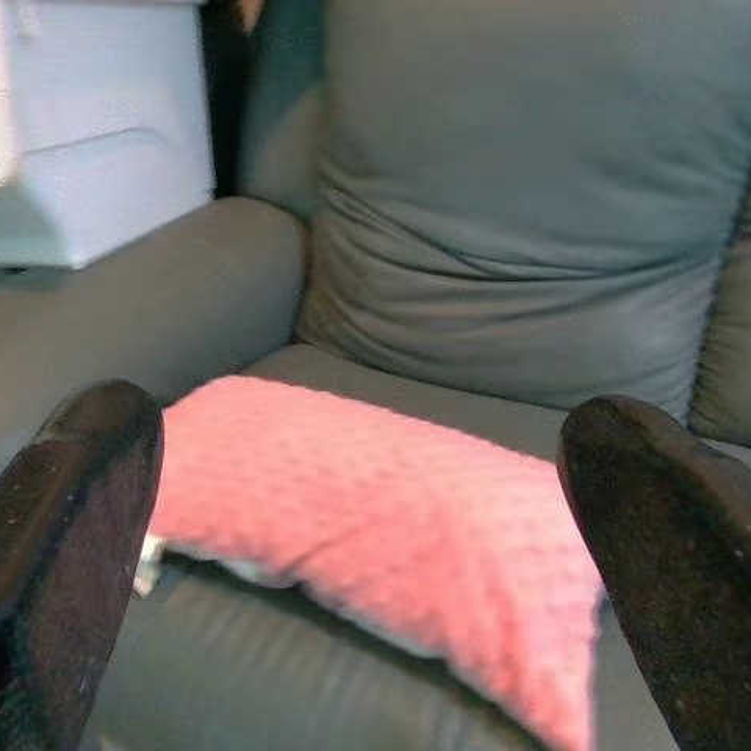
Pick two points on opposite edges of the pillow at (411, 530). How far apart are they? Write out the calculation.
Physical size ≈ 40.8 cm
Opposite edges: (176, 405), (596, 629)
Size in pixels = sqrt((596 - 176)^2 + (629 - 405)^2) = 476 px
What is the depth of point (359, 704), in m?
0.459
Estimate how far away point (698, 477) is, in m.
0.072
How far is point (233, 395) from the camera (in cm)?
63.7
